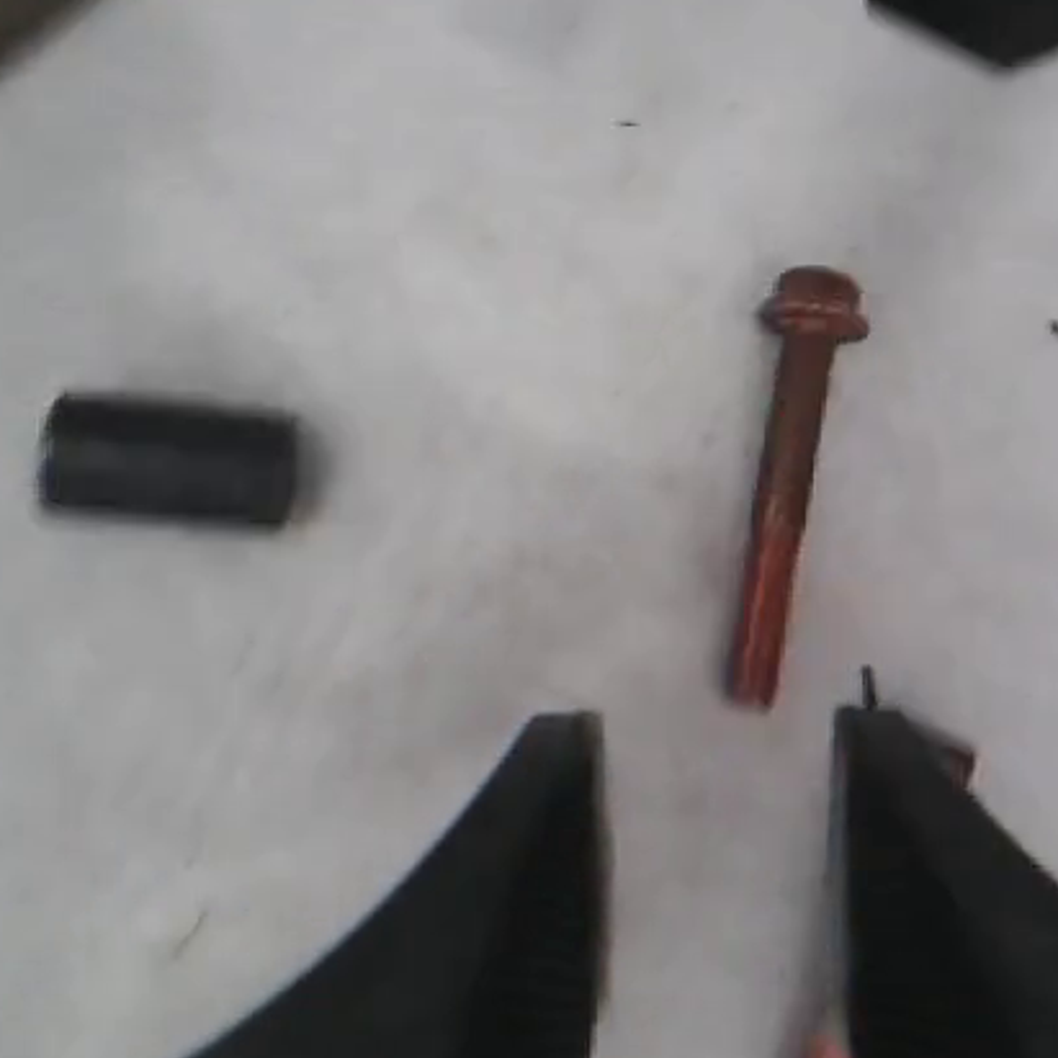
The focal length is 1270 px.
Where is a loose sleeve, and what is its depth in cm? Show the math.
Pixel: (171, 462)
Opposite edges: (165, 520), (177, 404)
Apparent size = √((177 − 165)² + (520 − 404)²) = 117 px
Actual size ≈ 1.8 cm
Depth = focal length × actual size ÷ apparent size = 1270 × 1.8 ÷ 117 = 19.5 cm
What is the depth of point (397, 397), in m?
0.221
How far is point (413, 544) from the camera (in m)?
0.215
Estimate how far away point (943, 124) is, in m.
0.261
